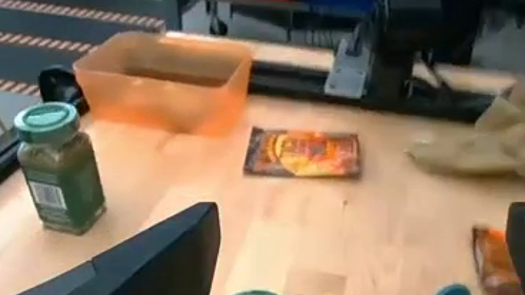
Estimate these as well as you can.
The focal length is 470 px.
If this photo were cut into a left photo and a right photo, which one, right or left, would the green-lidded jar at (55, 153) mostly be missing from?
Right.

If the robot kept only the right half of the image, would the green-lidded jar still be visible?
No.

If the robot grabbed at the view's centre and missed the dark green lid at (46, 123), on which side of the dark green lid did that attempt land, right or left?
Right.

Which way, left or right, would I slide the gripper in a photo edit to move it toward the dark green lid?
Left.

